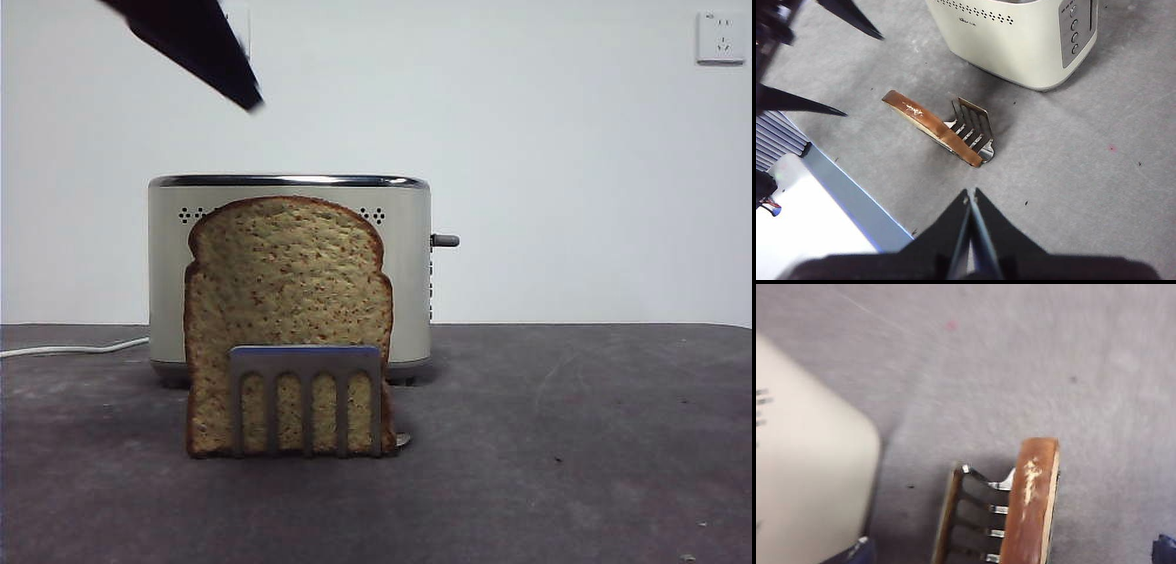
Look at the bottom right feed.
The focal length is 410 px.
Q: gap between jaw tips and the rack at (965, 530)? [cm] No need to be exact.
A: 21 cm
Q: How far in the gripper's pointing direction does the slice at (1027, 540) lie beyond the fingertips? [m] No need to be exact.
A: 0.05 m
